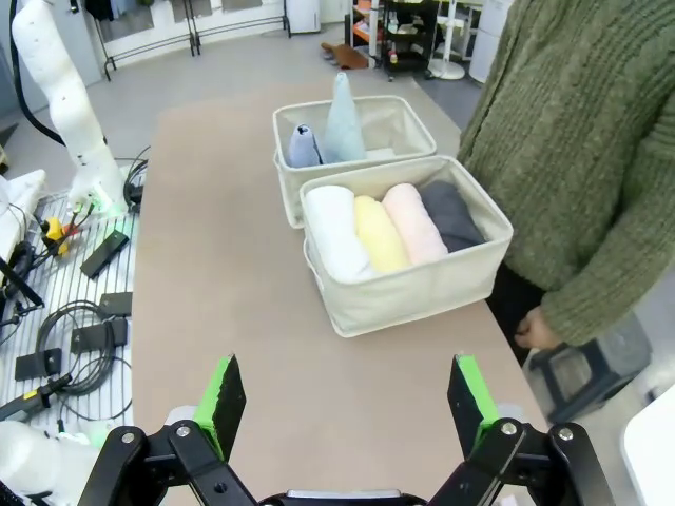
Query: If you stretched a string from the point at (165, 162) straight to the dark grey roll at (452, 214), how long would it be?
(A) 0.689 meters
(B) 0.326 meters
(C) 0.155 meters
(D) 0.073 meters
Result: A
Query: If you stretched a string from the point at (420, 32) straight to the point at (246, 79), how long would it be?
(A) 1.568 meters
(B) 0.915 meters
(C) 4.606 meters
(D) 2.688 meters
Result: A
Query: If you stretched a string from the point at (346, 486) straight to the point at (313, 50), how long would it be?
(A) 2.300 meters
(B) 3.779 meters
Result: B
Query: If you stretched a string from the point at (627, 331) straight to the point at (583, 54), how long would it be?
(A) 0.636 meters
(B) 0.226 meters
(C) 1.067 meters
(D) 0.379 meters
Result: C
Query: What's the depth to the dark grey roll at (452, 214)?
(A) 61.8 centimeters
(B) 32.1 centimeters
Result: A
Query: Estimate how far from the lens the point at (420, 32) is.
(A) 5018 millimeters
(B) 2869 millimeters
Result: B
